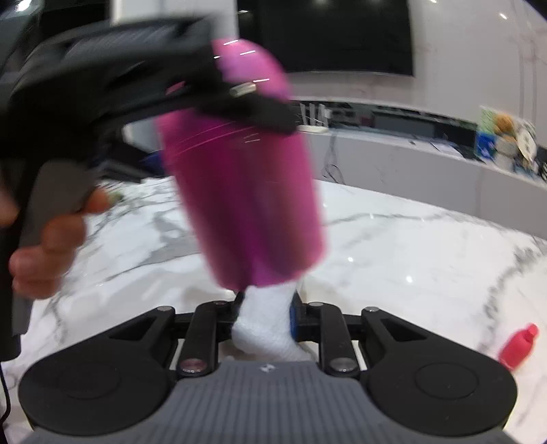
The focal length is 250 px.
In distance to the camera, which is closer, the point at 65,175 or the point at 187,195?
the point at 65,175

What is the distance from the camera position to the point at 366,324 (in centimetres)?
8.0

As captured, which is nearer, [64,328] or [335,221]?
[64,328]

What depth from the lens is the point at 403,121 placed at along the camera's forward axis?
1.308 metres

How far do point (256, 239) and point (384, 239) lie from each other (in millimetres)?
211

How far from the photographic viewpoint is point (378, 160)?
1253 millimetres

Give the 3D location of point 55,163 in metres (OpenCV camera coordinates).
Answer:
(-0.098, -0.031, 0.084)

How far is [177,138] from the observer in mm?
118

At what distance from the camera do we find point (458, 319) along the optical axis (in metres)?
0.171

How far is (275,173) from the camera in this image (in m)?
0.123

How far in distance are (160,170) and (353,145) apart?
1319 mm

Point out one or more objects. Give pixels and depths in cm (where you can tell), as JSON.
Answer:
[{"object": "white marble table", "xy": [410, 260], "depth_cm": 24.9}, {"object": "small red bottle", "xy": [518, 347]}, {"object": "white cloth", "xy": [268, 324]}]

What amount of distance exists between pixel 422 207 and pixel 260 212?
33.1cm

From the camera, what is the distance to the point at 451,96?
1.027 metres

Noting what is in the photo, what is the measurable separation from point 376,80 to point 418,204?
129.6 centimetres

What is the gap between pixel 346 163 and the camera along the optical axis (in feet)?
4.481

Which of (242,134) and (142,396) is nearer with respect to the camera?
(142,396)

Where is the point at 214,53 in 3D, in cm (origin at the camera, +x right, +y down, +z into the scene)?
(-1.7, -5.4, 6.3)
